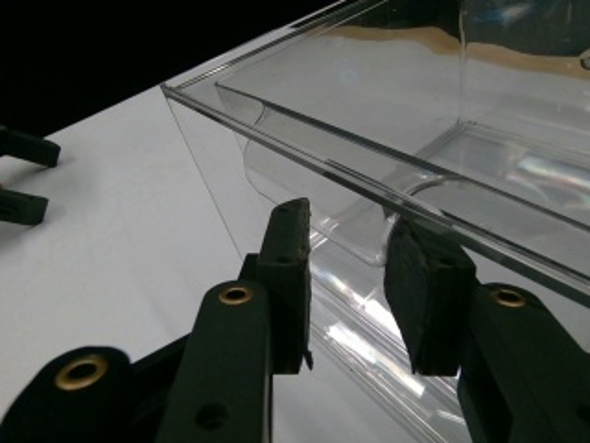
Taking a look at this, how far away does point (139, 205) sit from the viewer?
12.27 inches

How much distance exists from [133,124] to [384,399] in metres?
0.383

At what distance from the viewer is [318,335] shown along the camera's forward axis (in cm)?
19.0

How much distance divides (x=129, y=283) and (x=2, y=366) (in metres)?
0.075

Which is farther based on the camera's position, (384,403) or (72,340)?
(72,340)

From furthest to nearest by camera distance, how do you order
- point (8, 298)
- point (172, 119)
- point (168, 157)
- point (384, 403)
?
point (172, 119)
point (168, 157)
point (8, 298)
point (384, 403)

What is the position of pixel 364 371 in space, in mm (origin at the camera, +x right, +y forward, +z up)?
(30, 172, -65)

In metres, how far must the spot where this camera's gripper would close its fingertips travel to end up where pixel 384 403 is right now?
0.086

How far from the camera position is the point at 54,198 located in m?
0.354

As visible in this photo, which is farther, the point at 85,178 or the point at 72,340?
the point at 85,178

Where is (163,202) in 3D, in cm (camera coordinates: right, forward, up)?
(-9.9, 30.8, 1.5)

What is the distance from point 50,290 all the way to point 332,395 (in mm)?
198

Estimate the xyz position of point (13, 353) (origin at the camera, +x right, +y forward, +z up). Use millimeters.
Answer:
(-156, 230, -73)

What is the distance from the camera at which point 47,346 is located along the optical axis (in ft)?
0.749

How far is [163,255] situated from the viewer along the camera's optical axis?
0.859ft

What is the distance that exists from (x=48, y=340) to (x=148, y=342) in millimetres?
64

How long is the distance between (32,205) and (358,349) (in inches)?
10.63

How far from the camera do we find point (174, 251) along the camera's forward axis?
0.261 meters

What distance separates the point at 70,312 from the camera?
0.799 ft

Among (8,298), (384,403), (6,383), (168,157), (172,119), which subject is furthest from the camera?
(172,119)

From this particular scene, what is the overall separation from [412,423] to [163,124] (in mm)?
364

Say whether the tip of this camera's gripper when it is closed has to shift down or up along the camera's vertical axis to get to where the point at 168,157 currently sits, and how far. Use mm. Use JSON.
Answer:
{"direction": "up", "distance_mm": 63}

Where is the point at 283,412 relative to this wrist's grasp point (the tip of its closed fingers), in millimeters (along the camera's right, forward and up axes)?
(-20, 57, -74)

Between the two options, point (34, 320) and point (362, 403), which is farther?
point (34, 320)

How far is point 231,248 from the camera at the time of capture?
0.826 ft

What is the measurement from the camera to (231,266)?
0.785ft
